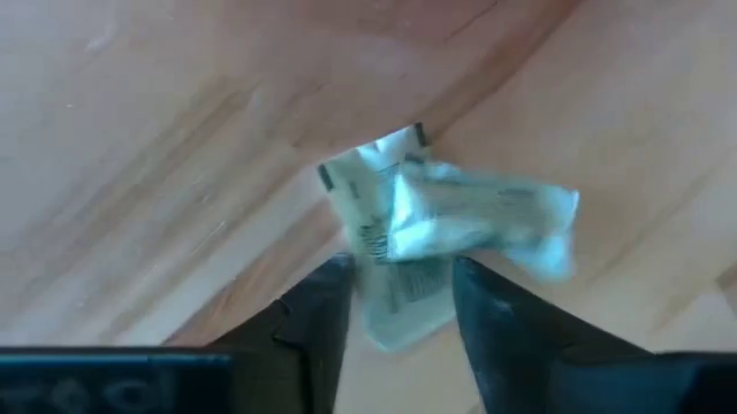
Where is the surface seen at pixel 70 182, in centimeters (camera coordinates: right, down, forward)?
(-6.2, -0.6, 7.6)

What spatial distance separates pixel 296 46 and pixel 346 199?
35 millimetres

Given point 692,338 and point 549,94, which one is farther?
point 692,338

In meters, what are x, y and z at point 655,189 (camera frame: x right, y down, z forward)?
(0.082, -0.006, 0.107)

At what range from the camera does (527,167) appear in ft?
0.316

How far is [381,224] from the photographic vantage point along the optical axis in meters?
0.094

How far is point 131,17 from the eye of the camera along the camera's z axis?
71 mm

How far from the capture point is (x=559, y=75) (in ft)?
0.302

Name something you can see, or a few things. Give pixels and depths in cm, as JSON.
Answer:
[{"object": "green sachet", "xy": [396, 305], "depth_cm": 10.0}]

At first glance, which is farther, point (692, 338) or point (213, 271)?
point (692, 338)

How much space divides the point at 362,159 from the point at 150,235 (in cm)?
4.9

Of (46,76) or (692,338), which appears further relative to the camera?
(692,338)

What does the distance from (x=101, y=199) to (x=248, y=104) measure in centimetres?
3.6

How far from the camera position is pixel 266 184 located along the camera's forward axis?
83mm

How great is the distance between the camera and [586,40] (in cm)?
9.1

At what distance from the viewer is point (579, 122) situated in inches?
3.79

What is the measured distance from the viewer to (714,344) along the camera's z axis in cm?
12.7

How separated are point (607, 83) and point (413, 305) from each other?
0.077 metres
